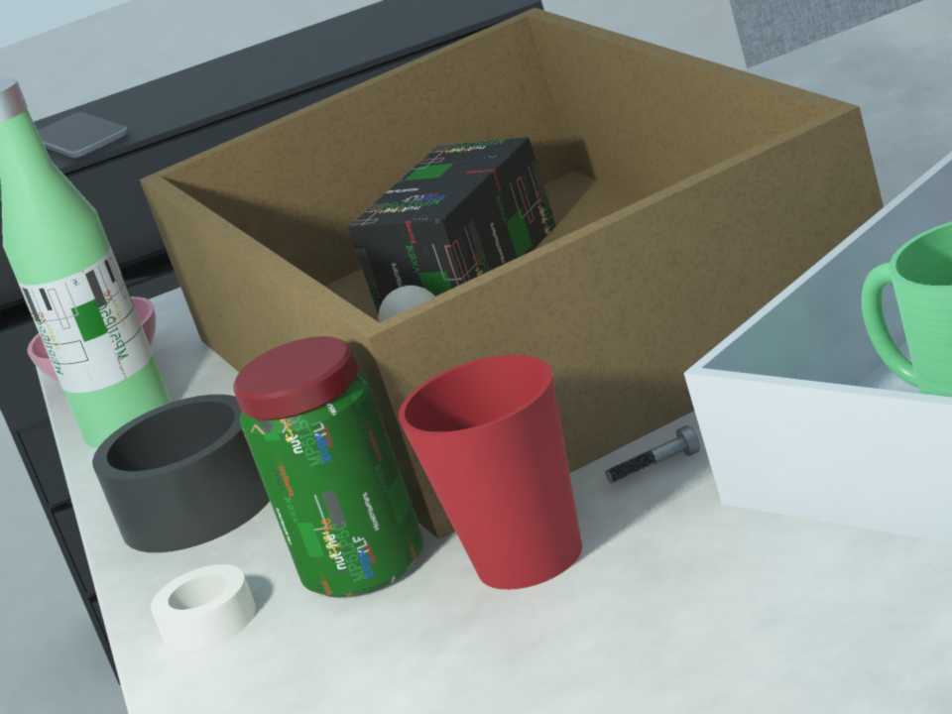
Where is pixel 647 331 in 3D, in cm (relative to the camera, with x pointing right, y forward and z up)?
(9.0, 121.5, 1.3)

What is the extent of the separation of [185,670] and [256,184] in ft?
1.50

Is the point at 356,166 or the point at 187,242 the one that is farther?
the point at 356,166

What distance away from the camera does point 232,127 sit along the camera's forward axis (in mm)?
2443

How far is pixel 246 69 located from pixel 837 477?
5.233ft

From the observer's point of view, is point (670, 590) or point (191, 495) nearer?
point (670, 590)

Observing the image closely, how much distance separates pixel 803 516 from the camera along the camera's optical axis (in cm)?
110.6

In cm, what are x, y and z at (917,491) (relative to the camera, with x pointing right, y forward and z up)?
(20.1, 104.6, -6.1)

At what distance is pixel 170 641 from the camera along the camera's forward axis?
1173 millimetres

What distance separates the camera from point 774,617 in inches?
40.81

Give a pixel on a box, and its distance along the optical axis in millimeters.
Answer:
(453, 218), 1425 millimeters

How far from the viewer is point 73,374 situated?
1.41 m

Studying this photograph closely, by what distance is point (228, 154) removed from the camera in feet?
4.94

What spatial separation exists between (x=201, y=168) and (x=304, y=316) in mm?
284

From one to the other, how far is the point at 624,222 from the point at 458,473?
18.1cm

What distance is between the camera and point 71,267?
54.34 inches

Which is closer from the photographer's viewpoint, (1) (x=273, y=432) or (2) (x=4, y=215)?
(1) (x=273, y=432)

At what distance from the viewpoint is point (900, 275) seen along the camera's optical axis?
109.2cm
